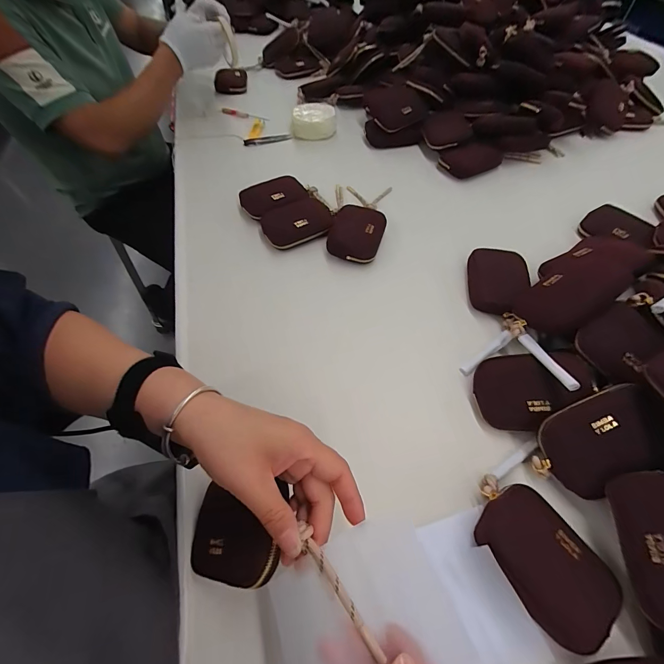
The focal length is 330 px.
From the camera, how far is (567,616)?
26.8 cm

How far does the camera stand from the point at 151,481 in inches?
15.44

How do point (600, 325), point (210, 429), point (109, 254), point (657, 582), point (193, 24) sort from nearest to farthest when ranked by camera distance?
point (210, 429), point (657, 582), point (600, 325), point (193, 24), point (109, 254)

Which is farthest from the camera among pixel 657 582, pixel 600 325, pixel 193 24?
pixel 193 24

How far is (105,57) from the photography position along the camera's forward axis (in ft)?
2.599

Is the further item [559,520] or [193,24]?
[193,24]

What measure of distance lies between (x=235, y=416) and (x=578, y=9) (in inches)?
47.58

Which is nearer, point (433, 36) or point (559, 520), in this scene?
point (559, 520)

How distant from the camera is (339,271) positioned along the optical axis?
1.768 feet

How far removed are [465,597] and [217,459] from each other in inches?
9.93

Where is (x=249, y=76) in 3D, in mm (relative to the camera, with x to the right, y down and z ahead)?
(-232, -718, 939)

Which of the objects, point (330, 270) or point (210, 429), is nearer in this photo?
point (210, 429)

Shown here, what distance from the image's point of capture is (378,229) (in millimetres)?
546

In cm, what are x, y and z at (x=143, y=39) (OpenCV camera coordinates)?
(-49.1, -76.4, 87.3)

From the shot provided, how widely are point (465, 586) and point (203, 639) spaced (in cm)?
23.5

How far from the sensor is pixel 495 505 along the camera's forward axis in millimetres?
323

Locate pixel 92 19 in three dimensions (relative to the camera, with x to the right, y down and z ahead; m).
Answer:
(-0.542, -0.707, 0.758)

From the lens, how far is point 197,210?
687mm

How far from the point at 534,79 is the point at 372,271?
1.875 feet

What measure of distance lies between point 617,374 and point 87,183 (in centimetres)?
112.1

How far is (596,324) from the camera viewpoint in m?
0.381

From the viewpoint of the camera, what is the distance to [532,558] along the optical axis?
0.957 feet

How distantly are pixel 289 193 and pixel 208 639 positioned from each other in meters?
0.616
